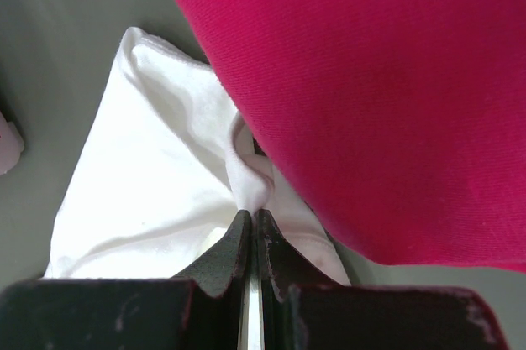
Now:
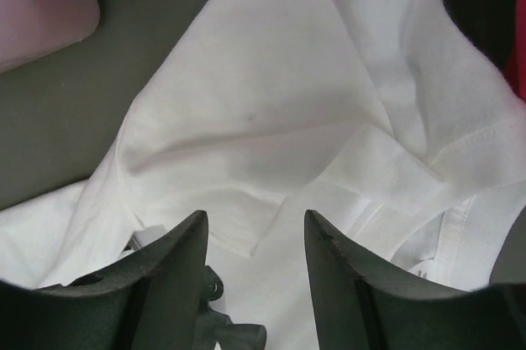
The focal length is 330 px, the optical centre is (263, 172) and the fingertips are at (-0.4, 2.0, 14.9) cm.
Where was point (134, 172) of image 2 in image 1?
[70, 272]
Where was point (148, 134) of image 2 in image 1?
[74, 242]
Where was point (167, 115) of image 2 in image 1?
[84, 225]
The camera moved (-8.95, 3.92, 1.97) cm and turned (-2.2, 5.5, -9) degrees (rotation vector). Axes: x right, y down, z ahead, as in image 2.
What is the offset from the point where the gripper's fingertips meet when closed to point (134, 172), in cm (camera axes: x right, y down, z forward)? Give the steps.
In image 1: (70, 272)
Lens distortion: small
Corrected for the turn = (70, 272) rotated by (2.2, -5.5, 9) degrees = (14, 229)
Parallax in x = 14 - 134 = -120 px
Pixels from centre = 14 - 263 = -249 px
Depth = (focal length * move right - pixels from centre * move ahead) / parallax = (330 * (-8.95) - (-249) * 1.97) / (-120) = (-2953.5 - (-490.53)) / (-120) = -2462.97 / (-120) = 20.5 cm
Right of the camera = (x - centre x) * depth / focal length = (134 - 263) * 20.5 / 330 = -8.0 cm
Down from the camera = (y - centre y) * depth / focal length = (172 - 172) * 20.5 / 330 = 0.0 cm
Offset = (right, down, depth) - fingertips = (-8.0, 0.0, 20.5) - (-0.4, 2.0, 14.9) = (-7.6, -2.0, 5.6) cm
Would closing now pinch that exact spot? no
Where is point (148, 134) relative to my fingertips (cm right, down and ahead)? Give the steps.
In image 1: (74, 242)
Lens distortion: small
Corrected for the turn = (74, 242) rotated by (2.2, -5.5, 9) degrees = (22, 198)
Parallax in x = 22 - 148 = -126 px
Pixels from centre = 22 - 263 = -241 px
Depth = (focal length * move right - pixels from centre * move ahead) / parallax = (330 * (-8.95) - (-241) * 1.97) / (-126) = (-2953.5 - (-474.77)) / (-126) = -2478.73 / (-126) = 19.7 cm
Right of the camera = (x - centre x) * depth / focal length = (148 - 263) * 19.7 / 330 = -6.9 cm
Down from the camera = (y - centre y) * depth / focal length = (134 - 172) * 19.7 / 330 = -2.3 cm
Offset = (right, down, depth) - fingertips = (-6.9, -2.3, 19.7) - (-0.4, 2.0, 14.9) = (-6.5, -4.3, 4.8) cm
Would closing now pinch that exact spot? no
